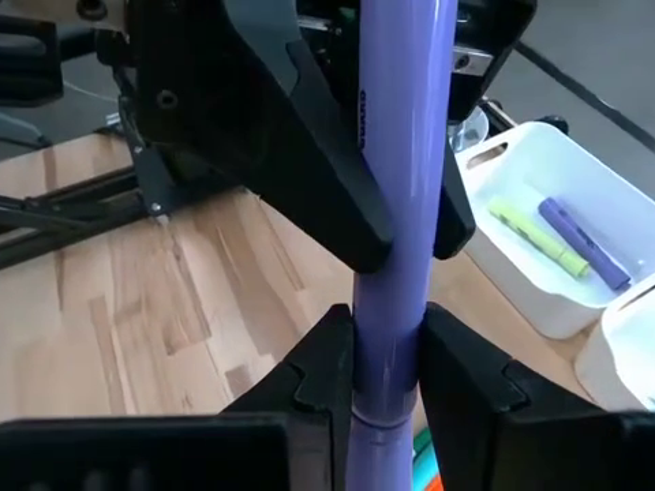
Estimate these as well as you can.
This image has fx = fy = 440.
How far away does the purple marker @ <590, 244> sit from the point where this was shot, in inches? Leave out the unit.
17.0
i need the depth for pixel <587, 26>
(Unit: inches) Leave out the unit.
90.1
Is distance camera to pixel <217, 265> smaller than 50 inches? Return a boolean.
True
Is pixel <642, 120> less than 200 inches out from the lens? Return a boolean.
True
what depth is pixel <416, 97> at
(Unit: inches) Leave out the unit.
3.2
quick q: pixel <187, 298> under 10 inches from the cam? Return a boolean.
False
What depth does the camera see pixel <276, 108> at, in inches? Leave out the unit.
3.6
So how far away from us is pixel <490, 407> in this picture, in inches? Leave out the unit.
2.4
